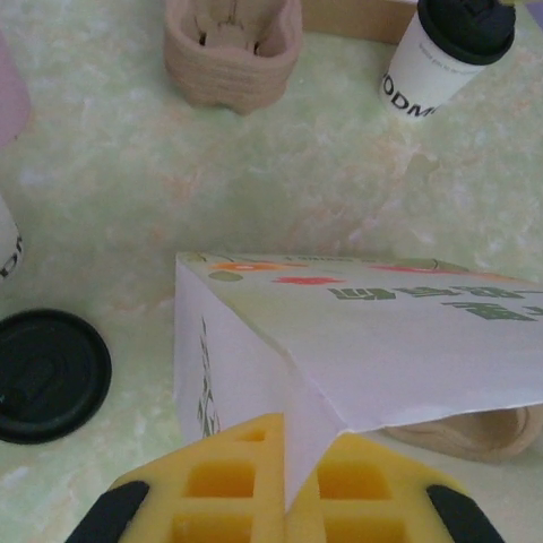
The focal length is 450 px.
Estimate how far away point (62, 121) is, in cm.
37.3
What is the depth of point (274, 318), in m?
0.118
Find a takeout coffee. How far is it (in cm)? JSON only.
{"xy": [446, 54], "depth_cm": 36.5}
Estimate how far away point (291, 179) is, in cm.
41.2
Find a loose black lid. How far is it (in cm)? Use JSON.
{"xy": [35, 376], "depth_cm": 28.5}
